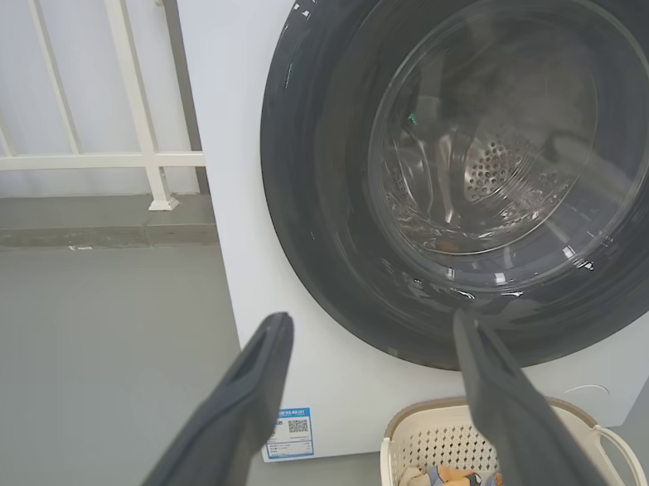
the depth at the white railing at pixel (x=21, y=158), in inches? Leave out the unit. 45.1
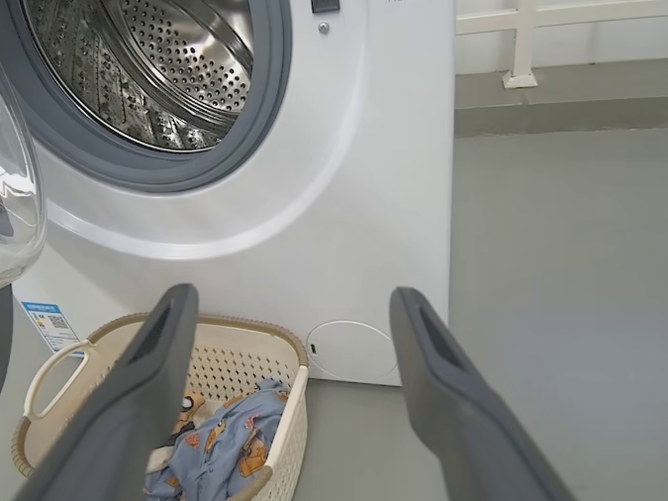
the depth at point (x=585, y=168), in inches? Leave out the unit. 40.0
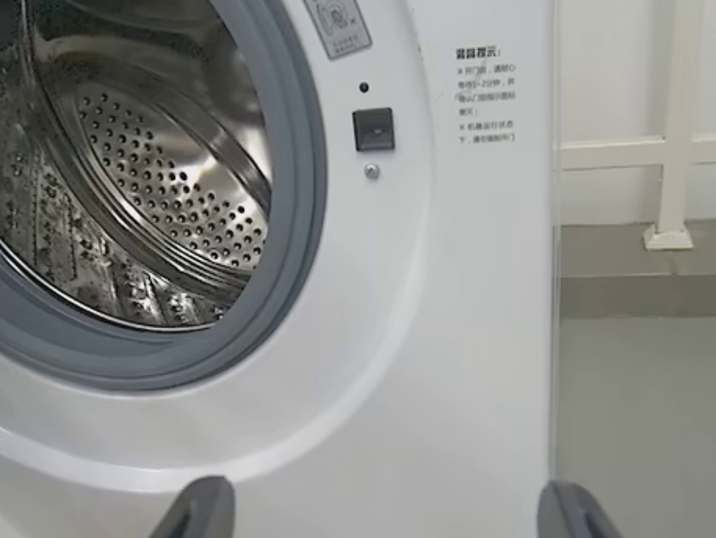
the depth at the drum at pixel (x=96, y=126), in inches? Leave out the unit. 32.0
